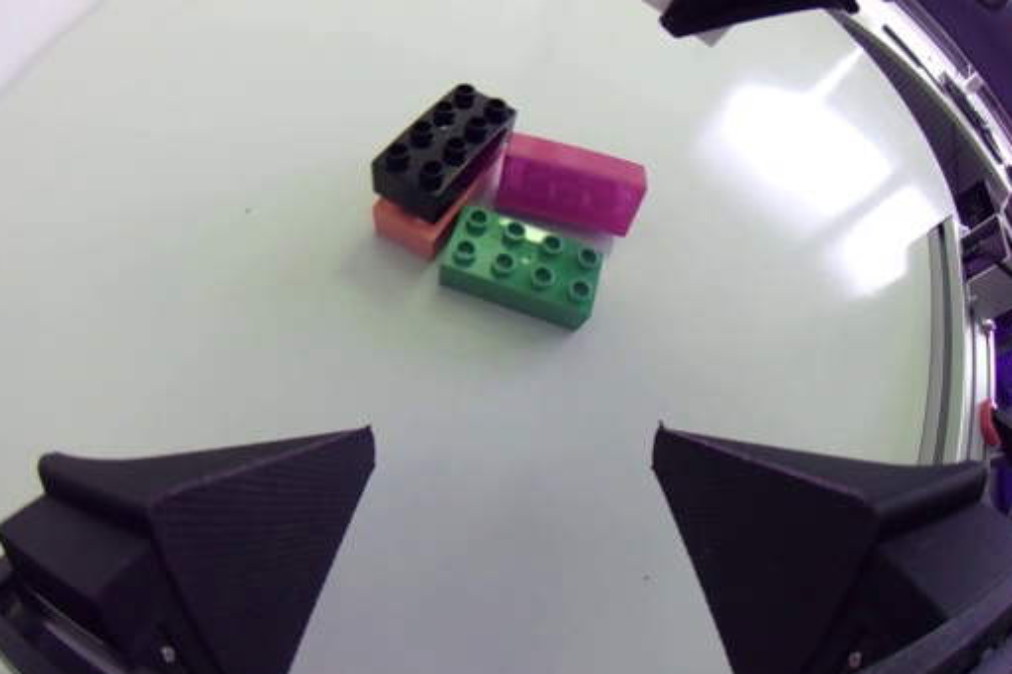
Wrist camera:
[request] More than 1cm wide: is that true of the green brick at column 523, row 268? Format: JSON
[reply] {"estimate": true}
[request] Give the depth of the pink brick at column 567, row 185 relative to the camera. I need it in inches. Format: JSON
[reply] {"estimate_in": 7.5}
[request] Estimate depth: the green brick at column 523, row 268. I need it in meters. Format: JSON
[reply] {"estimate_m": 0.183}
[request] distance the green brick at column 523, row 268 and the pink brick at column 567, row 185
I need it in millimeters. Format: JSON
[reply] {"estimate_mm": 43}
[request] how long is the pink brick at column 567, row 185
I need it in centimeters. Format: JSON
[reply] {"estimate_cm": 6.2}
